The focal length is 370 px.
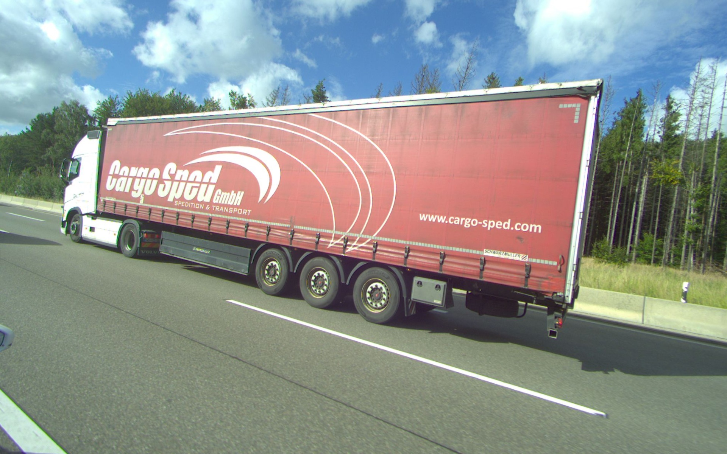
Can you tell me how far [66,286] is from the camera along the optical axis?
20.8 feet

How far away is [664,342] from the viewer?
339 inches

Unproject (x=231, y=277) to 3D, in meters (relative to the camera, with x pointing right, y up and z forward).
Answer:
(-3.53, -1.02, 9.89)

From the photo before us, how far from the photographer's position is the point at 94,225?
1217 centimetres

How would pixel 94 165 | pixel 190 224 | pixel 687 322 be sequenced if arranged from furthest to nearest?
1. pixel 94 165
2. pixel 687 322
3. pixel 190 224

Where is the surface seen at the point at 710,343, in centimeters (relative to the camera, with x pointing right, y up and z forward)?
(873, -258, 943)

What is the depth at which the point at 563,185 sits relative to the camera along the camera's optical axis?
17.1ft

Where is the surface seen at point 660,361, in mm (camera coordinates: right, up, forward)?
(5285, -2132, 6686)

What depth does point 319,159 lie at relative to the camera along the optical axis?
751cm

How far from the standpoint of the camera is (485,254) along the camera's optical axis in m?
5.68

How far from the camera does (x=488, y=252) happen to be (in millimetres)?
5669

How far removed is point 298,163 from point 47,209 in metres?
37.1

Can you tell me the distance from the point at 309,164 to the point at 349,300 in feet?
9.12

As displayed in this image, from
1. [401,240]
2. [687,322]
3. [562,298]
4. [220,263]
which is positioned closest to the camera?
[562,298]

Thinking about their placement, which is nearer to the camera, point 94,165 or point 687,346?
point 687,346

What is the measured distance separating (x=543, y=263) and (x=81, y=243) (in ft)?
48.7

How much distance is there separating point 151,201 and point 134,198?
2.89ft

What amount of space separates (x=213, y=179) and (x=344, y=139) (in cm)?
384

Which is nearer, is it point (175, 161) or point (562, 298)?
point (562, 298)

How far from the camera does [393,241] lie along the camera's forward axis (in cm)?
644

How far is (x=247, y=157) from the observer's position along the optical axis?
8579 mm

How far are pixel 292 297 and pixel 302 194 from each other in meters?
2.04

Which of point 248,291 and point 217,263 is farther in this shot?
point 217,263
